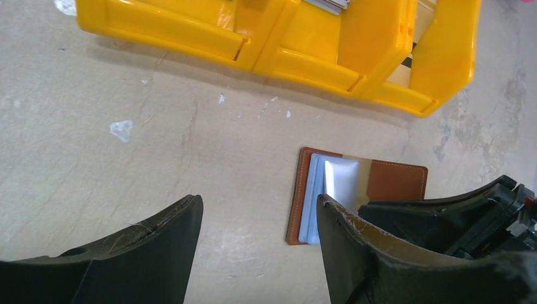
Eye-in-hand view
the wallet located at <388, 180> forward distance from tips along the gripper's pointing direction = 4 in
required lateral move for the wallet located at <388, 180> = right
